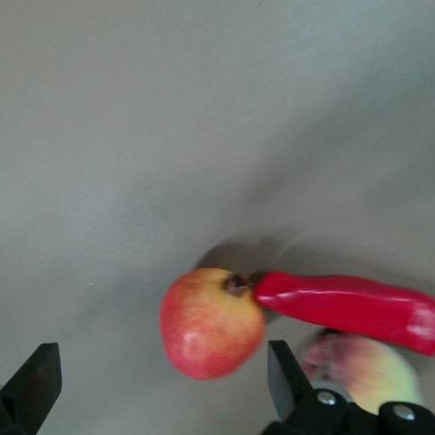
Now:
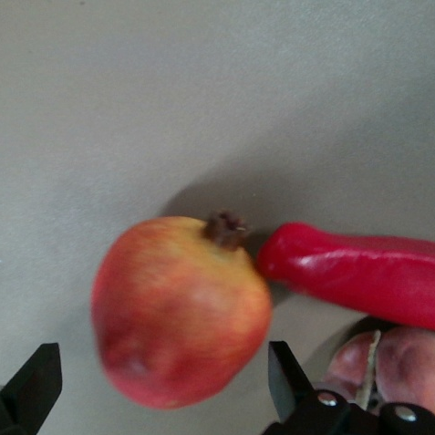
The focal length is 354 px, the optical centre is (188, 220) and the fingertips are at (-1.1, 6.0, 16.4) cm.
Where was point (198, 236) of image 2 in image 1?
[219, 288]
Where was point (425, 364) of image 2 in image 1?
[353, 353]
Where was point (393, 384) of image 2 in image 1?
[336, 365]
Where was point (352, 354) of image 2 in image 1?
[317, 348]
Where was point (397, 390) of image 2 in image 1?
[337, 368]
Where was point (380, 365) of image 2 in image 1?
[331, 354]
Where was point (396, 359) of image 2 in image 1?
[339, 351]
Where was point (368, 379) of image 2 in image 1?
[326, 363]
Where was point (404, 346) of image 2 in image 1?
[345, 343]
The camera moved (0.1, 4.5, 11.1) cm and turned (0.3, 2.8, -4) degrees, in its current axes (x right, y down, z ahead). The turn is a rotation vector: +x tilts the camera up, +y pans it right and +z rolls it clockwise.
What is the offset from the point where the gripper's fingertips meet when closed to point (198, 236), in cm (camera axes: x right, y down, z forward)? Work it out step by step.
Same point in image 1: (219, 288)
Lens distortion: small
With the camera's turn undone = (219, 288) rotated by (-0.3, -2.8, 4) degrees = (197, 291)
Disparity in y = 291 - 236 = 55 px
Pixels from centre = 291 - 220 = 71 px
Depth = (focal length × move down - pixels from centre × move ahead) / disparity = (354 × 4.5 - 71 × 11.1) / 55 = (1593 - 788.1) / 55 = 804.9 / 55 = 14.6 cm
Right of the camera = (x - centre x) × depth / focal length = (198 - 188) × 14.6 / 354 = 0.4 cm
Down from the camera = (y - centre y) × depth / focal length = (236 - 220) × 14.6 / 354 = 0.7 cm
From the fingertips = (right, down, depth) - fingertips = (0.4, 0.7, 14.6) - (-1.1, 6.0, 16.4) = (1.5, -5.3, -1.8) cm
Between the fingers? no
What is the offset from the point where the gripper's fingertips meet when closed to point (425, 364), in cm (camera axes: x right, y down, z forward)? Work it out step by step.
Same point in image 1: (353, 353)
Lens distortion: small
With the camera's turn undone = (353, 353) rotated by (-0.3, -2.8, 4) degrees = (323, 363)
Disparity in x = 323 - 425 = -102 px
Pixels from centre = 323 - 188 = 135 px
Depth = (focal length × move right - pixels from centre × move ahead) / disparity = (354 × 0.1 - 135 × 11.1) / (-102) = (35.4 - 1498.5) / (-102) = -1463.1 / (-102) = 14.3 cm
Right of the camera ≈ 9.7 cm
Down from the camera ≈ 5.9 cm
From the fingertips = (right, down, depth) - fingertips = (9.7, 5.9, 14.3) - (-1.1, 6.0, 16.4) = (10.8, -0.1, -2.1) cm
Between the fingers? no
